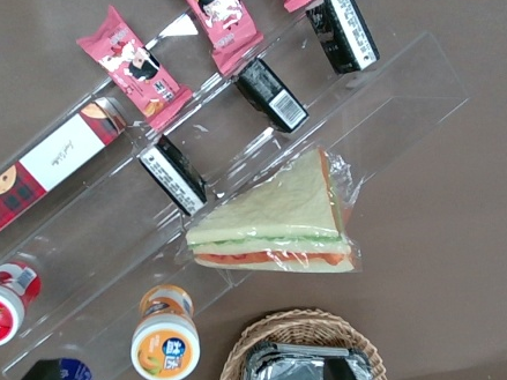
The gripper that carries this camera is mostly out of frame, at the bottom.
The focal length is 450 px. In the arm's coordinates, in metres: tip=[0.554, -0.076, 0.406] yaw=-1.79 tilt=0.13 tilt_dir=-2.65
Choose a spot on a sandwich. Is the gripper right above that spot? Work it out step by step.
Sandwich: pixel (278, 226)
Where the gripper would land: (191, 202)
Gap right in the picture ≈ 0.066 m
Gap up in the picture ≈ -0.004 m
Picture right, in the arm's axes = (cos(yaw), sin(yaw)) = (cos(-1.79), sin(-1.79)) = (-0.217, -0.976)
Picture up, in the arm's axes = (-sin(yaw), cos(yaw)) = (0.976, -0.217)
Move = gap right · picture right + gap up · picture up = 0.066 · (-0.217, -0.976) + (-0.004) · (0.976, -0.217) = (-0.018, -0.064) m
Target = tip + move = (0.554, -0.076) + (-0.018, -0.064) = (0.536, -0.140) m
Length of the move = √((-0.018)² + (-0.064)²) = 0.066 m
Lined up (within 0.02 m)? 0.066 ≥ 0.02, so no
